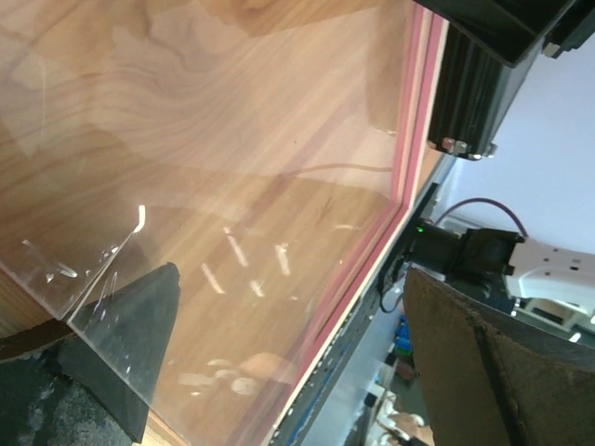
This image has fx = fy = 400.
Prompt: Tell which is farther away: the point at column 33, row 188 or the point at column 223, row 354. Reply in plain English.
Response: The point at column 223, row 354 lies farther out.

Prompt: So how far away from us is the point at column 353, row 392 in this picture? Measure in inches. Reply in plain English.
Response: Maybe 27.6 inches.

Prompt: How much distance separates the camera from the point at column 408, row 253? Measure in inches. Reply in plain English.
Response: I'd estimate 23.1 inches.

